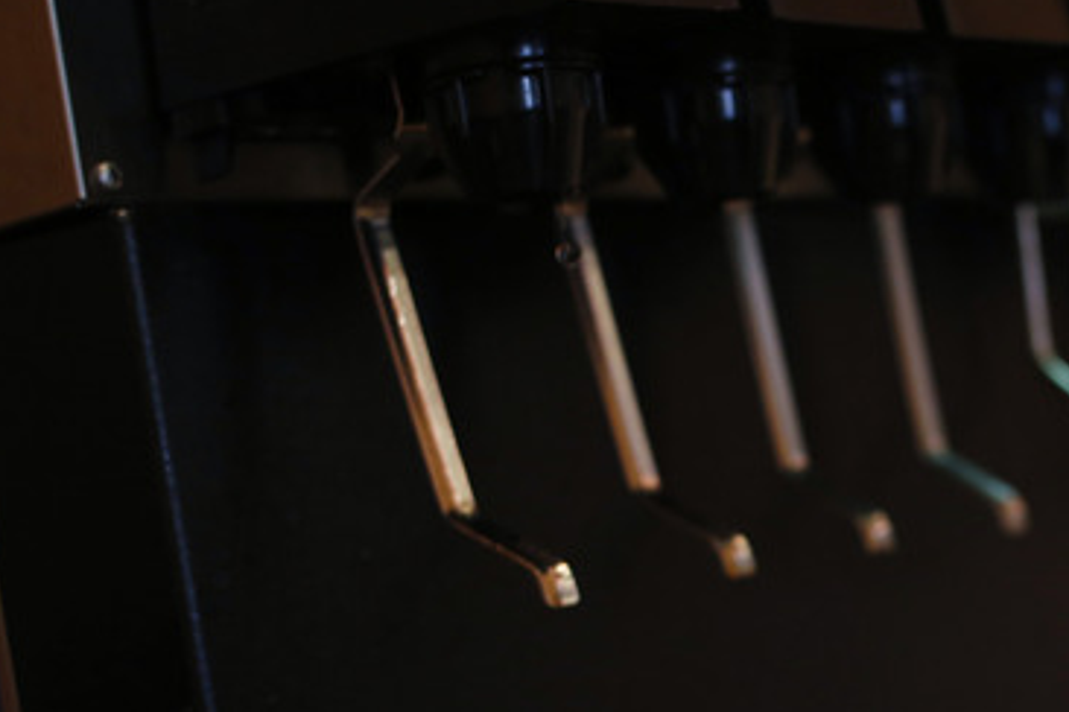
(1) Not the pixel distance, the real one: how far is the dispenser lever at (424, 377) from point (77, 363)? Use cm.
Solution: 10.8 cm
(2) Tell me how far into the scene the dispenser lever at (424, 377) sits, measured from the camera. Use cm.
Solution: 96.6 cm
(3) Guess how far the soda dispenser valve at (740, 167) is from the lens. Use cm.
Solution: 98.5 cm
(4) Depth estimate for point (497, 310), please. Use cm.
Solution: 106.1 cm
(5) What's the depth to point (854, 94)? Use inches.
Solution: 40.4 in
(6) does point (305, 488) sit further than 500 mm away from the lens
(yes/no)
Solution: Yes
